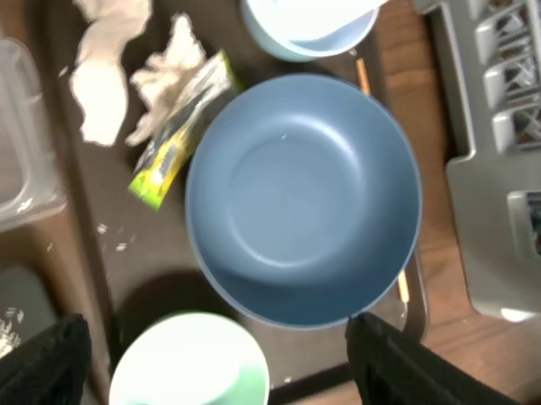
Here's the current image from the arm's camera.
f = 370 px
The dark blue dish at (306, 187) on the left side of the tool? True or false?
false
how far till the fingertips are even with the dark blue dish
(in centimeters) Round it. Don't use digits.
twenty-four centimetres
